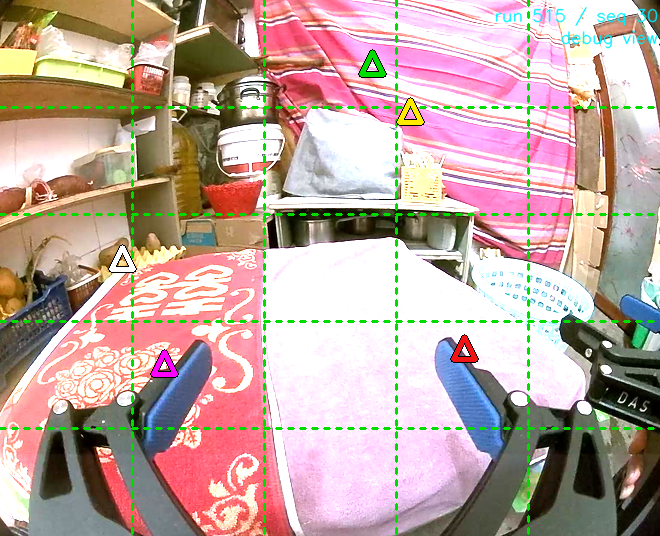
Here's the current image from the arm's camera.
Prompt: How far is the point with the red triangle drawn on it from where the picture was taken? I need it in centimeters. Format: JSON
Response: {"result_cm": 27.8}

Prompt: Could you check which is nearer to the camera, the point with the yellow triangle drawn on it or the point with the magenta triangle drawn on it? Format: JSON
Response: {"result": "point with the magenta triangle drawn on it"}

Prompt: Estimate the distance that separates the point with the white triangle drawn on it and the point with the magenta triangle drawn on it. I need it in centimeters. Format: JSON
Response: {"result_cm": 75.1}

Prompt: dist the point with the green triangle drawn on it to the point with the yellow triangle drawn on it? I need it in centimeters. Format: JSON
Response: {"result_cm": 30.5}

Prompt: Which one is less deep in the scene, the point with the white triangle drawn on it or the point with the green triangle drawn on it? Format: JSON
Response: {"result": "point with the white triangle drawn on it"}

